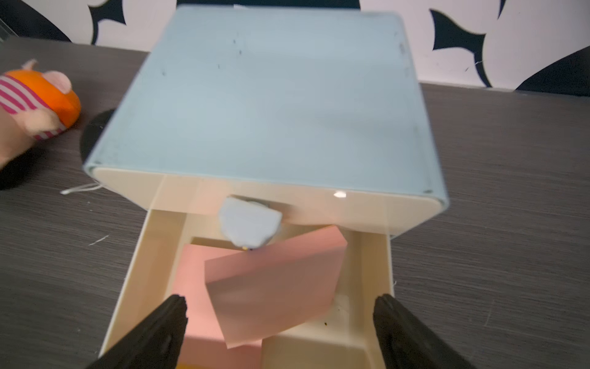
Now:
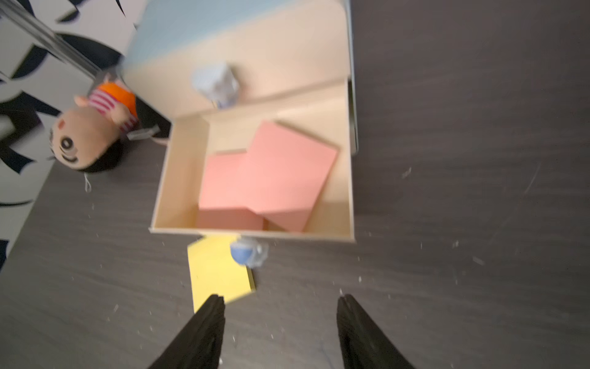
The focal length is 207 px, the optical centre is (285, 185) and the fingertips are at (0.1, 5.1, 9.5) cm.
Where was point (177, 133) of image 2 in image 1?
[151, 225]
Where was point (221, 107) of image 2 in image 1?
[250, 249]
